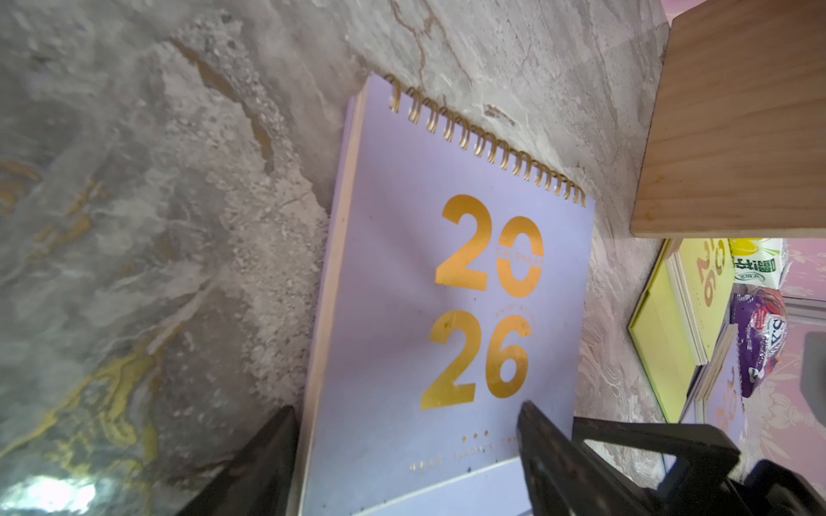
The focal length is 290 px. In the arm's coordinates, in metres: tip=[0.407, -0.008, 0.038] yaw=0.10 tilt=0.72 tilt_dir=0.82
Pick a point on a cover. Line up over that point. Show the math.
Cover: pixel (446, 268)
Going straight down, the gripper lands at: (393, 402)
Gap right in the image ≈ 0.024 m
Gap up in the image ≈ 0.045 m
Image right, in the arm's axes = (cos(yaw), sin(yaw)) = (cos(0.10), sin(0.10)) = (0.995, 0.100)
Image up, in the arm's axes = (-sin(yaw), cos(yaw)) = (-0.100, 0.995)
Move = gap right × image right + gap up × image up = 0.024 × (0.995, 0.100) + 0.045 × (-0.100, 0.995) = (0.019, 0.047) m
Target = tip + move = (0.407, -0.008) + (0.019, 0.047) = (0.426, 0.039) m
Distance to move = √(0.019² + 0.047²) = 0.051 m
Lined up before the move (within 0.02 m)? 0.051 ≥ 0.02, so no
